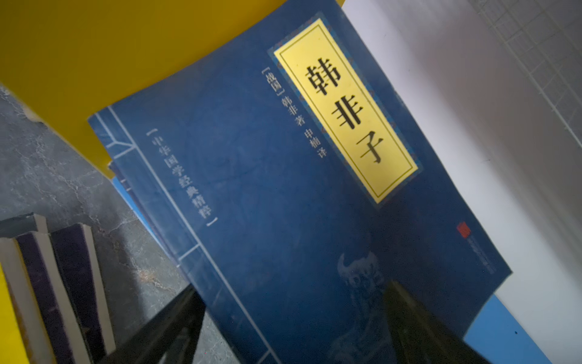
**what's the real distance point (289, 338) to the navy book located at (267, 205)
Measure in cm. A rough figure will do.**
5 centimetres

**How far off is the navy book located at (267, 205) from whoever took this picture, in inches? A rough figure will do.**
I'd estimate 4 inches.

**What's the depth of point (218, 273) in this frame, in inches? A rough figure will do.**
The camera is 3 inches from point (218, 273).

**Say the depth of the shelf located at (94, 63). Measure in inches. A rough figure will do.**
It's about 3 inches away.

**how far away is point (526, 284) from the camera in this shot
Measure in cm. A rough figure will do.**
Depth: 30 centimetres.

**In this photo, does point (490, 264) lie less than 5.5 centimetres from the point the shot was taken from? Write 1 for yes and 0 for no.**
0

